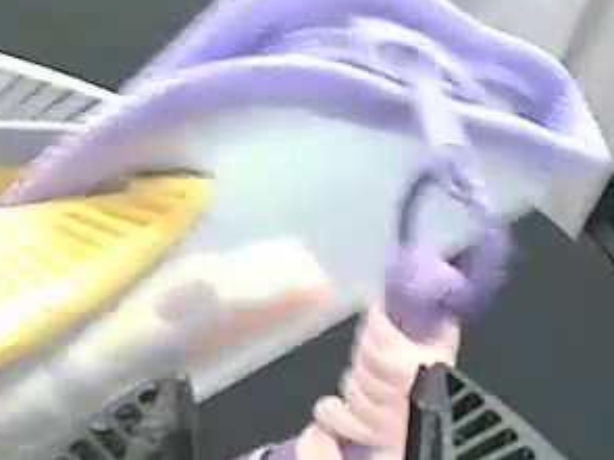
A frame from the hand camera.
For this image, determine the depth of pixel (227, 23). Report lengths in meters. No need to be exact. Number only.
0.16
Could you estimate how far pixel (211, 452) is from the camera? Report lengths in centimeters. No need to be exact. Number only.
33
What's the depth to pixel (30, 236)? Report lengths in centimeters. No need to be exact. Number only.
14
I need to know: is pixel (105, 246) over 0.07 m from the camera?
yep
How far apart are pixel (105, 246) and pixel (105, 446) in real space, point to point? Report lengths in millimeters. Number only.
42
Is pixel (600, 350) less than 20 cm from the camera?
nope
